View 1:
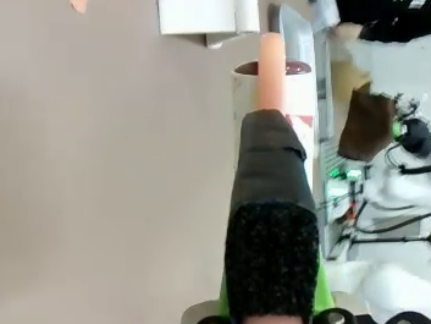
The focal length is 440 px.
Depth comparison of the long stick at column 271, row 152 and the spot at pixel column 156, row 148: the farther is the spot at pixel column 156, row 148.
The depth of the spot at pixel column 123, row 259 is 40.4 cm.
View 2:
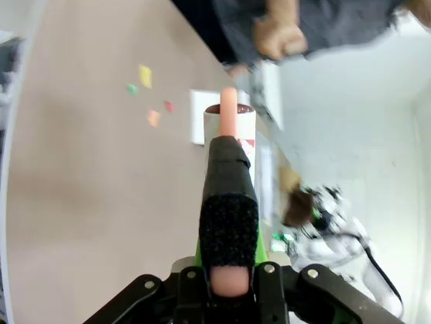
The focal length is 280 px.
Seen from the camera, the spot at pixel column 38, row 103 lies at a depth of 21.3 cm.
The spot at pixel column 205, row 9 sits 72.8 cm from the camera.
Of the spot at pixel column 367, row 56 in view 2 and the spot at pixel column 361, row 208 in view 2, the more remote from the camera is the spot at pixel column 361, row 208 in view 2.
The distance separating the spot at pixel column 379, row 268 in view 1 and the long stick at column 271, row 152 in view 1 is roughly 106.7 cm.
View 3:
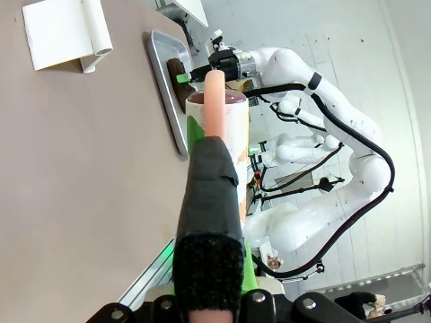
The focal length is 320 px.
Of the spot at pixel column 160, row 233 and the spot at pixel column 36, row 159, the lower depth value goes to the spot at pixel column 36, row 159.
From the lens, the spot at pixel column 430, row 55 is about 255.8 cm away.
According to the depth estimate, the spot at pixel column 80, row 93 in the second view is 26.4 cm from the camera.
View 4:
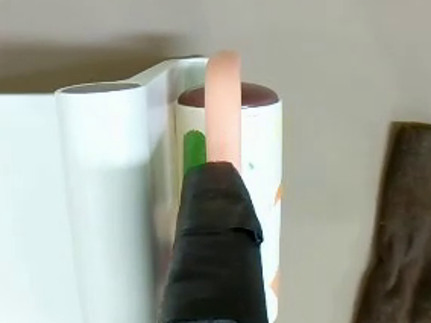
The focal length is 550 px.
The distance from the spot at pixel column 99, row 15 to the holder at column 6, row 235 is 10.1 cm.
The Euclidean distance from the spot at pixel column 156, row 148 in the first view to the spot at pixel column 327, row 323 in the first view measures 37.7 cm.
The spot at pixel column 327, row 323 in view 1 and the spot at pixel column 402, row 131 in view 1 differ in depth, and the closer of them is the spot at pixel column 327, row 323 in view 1.
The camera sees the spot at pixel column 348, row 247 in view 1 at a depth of 279.4 cm.
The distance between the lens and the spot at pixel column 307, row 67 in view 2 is 323.1 cm.
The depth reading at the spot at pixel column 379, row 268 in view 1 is 106.3 cm.
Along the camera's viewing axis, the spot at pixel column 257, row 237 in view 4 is 12.3 cm out.
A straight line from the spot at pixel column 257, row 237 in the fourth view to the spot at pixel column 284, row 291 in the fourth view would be 21.1 cm long.
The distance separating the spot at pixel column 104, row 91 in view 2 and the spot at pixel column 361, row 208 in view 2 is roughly 406.7 cm.
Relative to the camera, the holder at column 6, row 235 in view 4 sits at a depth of 18.4 cm.
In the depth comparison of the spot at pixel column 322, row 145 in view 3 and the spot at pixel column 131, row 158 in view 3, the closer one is the spot at pixel column 131, row 158 in view 3.
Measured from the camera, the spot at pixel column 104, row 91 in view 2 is 29.9 cm away.
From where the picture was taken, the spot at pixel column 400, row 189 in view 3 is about 370.1 cm away.
